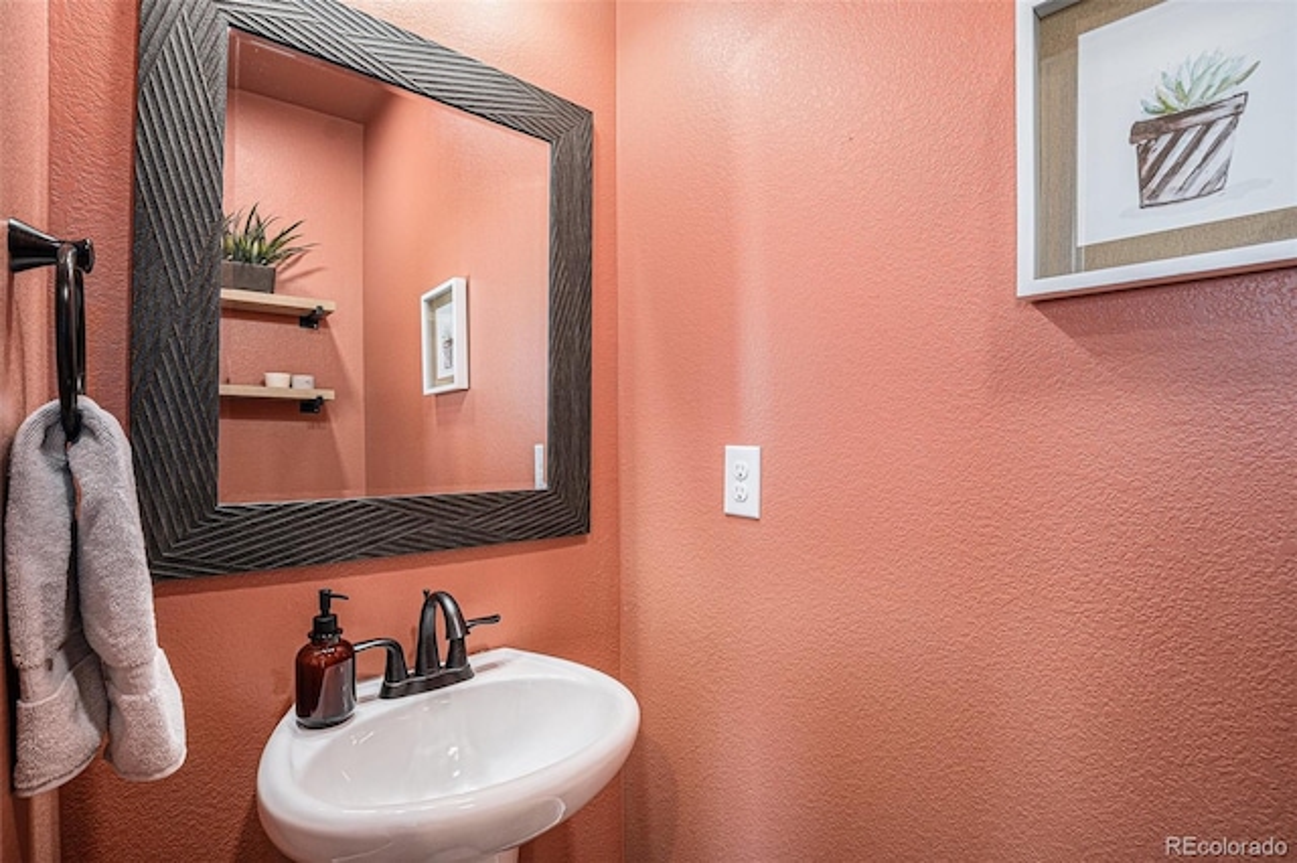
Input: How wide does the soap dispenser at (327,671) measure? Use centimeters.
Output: I'd say 7.7 centimetres.
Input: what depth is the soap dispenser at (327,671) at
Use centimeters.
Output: 106.8 centimetres.
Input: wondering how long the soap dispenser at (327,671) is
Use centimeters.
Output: About 18.5 centimetres.
